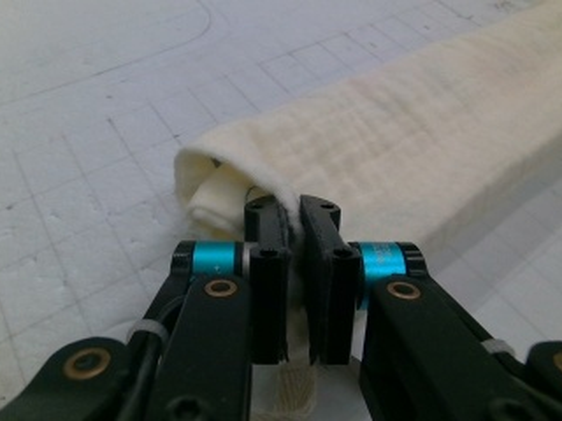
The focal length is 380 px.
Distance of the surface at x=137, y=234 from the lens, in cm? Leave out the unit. 13.0
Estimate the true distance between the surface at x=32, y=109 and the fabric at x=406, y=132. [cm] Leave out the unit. 15.5
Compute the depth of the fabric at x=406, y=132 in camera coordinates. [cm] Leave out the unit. 14.3
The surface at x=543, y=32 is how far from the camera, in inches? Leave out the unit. 8.1
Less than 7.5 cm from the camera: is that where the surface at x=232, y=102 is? no
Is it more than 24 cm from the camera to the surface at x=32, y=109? no
